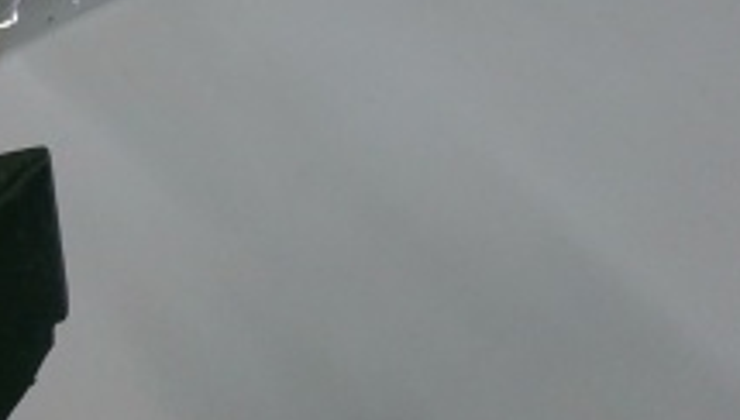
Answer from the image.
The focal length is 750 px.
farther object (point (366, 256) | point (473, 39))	point (473, 39)
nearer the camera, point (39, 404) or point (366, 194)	point (39, 404)
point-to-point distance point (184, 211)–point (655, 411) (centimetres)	15.7
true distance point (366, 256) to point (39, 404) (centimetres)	10.4
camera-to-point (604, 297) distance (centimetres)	24.1
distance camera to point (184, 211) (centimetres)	24.7
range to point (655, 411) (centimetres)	22.5
